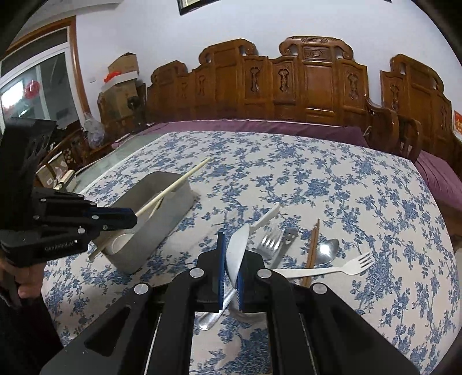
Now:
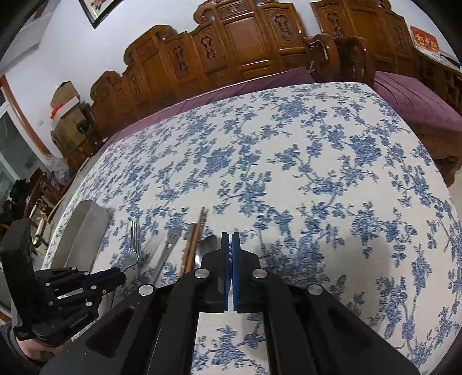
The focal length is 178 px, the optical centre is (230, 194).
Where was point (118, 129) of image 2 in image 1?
[167, 120]
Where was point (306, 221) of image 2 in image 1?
[381, 244]
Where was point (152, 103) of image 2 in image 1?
[211, 110]
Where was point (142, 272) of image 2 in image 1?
hidden
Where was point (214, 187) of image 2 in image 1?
[320, 207]
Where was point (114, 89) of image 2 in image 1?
[178, 81]
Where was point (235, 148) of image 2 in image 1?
[329, 183]
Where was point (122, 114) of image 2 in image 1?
[177, 108]
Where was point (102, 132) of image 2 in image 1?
[149, 115]
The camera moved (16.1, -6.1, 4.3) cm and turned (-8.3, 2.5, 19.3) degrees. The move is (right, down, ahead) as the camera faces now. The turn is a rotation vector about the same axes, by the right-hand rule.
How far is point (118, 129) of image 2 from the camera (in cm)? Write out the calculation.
Same point in image 1: (167, 120)
Lens distortion: too large to triangulate
Depth ≈ 146.3 cm
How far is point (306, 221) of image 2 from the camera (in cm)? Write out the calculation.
Same point in image 1: (381, 244)
Lens distortion: too large to triangulate
Depth ≈ 16.7 cm
